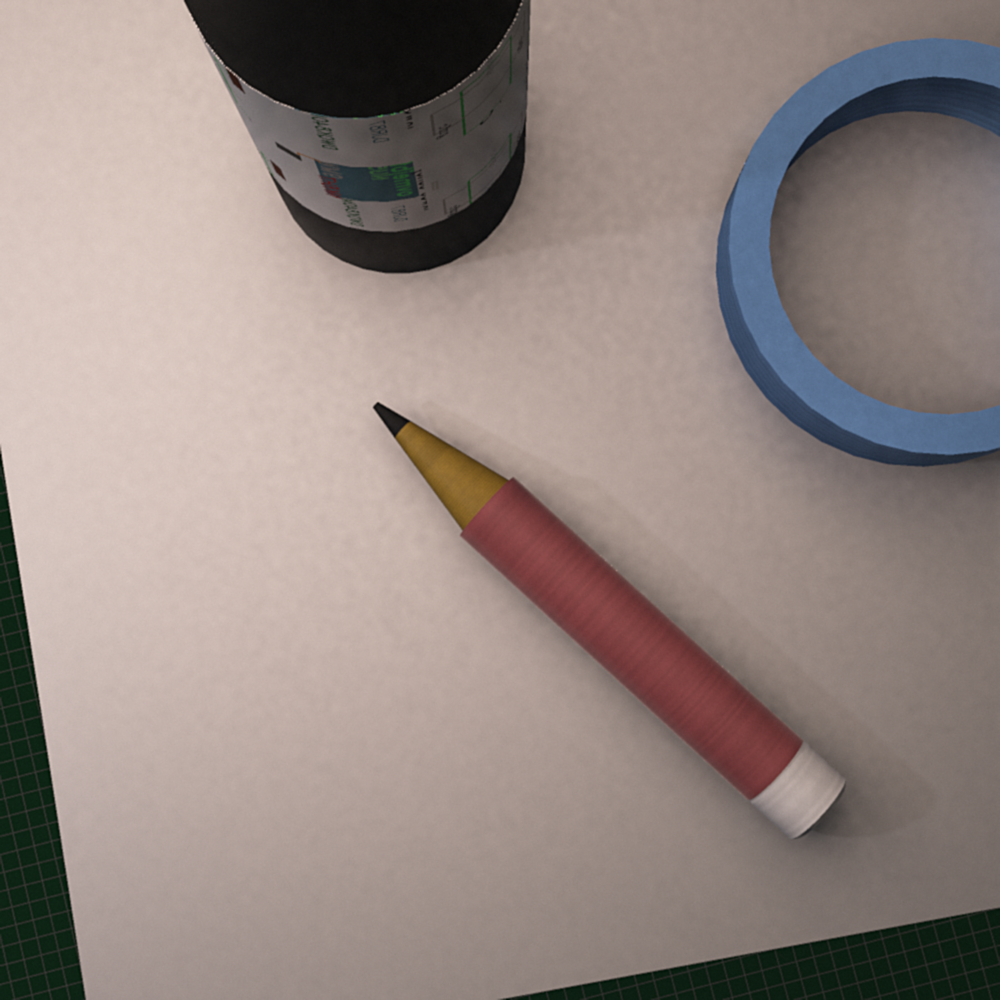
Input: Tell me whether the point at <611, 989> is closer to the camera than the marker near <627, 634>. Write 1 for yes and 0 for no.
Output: 0
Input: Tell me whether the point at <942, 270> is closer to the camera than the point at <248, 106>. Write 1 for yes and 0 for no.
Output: 0
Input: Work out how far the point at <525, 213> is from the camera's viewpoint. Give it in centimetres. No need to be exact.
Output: 40
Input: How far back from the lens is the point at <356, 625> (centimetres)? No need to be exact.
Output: 39
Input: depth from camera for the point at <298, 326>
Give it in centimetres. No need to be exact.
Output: 39
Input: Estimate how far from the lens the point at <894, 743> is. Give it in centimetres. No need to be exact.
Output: 38
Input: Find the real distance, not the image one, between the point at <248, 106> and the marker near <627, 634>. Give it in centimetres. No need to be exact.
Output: 14
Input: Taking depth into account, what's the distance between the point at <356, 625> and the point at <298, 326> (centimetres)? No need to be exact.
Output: 7
